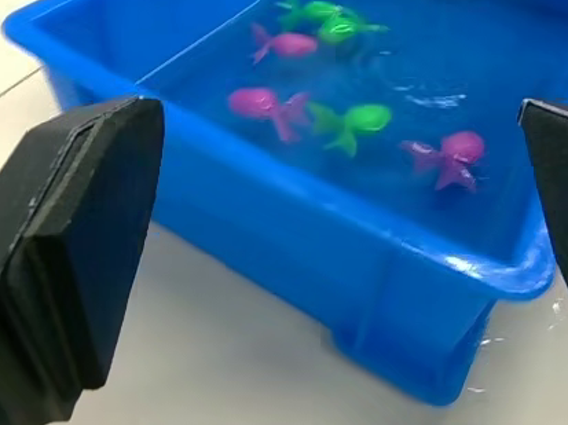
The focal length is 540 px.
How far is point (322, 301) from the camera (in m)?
0.180
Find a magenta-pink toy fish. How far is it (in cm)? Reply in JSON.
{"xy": [461, 147], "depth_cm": 22.9}
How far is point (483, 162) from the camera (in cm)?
23.0
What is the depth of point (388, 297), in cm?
15.6
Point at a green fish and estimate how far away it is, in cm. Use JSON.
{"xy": [363, 120], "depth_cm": 24.2}
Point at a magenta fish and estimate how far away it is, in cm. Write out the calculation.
Position in the image: (290, 44)
Edge pixels: (257, 43), (317, 40)
Apparent span = sqrt((317 - 257)^2 + (43 - 40)^2) = 60 px
Actual span ≈ 3.2 cm
Distance = focal length * actual span / apparent span = 540 * 3.2 / 60 = 28.8 cm
